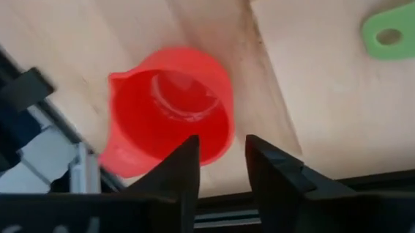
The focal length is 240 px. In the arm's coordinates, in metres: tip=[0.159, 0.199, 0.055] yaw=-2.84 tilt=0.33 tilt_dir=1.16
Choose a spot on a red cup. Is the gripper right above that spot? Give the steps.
Red cup: pixel (170, 113)
Where the gripper would land: (232, 111)
Error right in the picture ≈ -0.049 m
Error up in the picture ≈ -0.034 m
Picture right, in the arm's axes = (cos(yaw), sin(yaw)) = (cos(-2.84), sin(-2.84)) = (-0.955, -0.297)
Picture up, in the arm's axes = (-sin(yaw), cos(yaw)) = (0.297, -0.955)
Move = error right × picture right + error up × picture up = -0.049 × (-0.955, -0.297) + (-0.034) × (0.297, -0.955) = (0.037, 0.047) m
Target = tip + move = (0.159, 0.199) + (0.037, 0.047) = (0.196, 0.246) m
Distance to move = √(0.037² + 0.047²) = 0.060 m
Lined up (within 0.02 m)? 0.060 ≥ 0.02, so no
